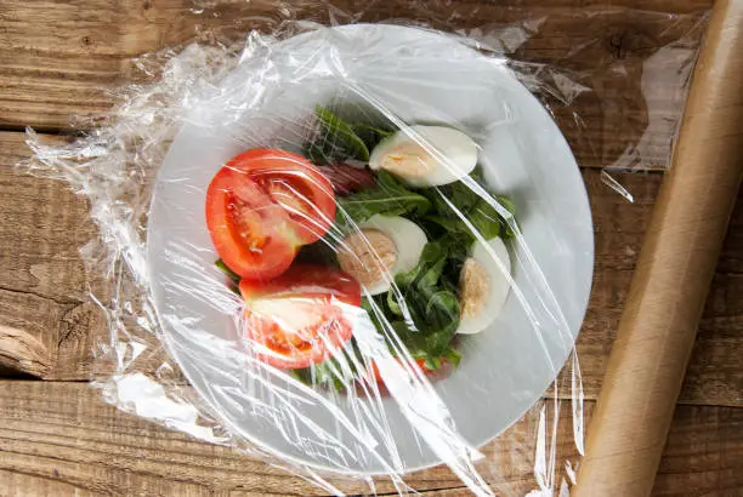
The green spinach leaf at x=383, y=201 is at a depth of 547 mm.
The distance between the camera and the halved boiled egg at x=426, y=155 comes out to 555 mm.
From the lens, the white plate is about 571 mm away.
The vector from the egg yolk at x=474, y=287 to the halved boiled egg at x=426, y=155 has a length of 73 mm.
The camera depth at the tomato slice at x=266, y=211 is 547 mm.
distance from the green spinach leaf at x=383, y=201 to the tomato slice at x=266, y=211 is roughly 60 mm
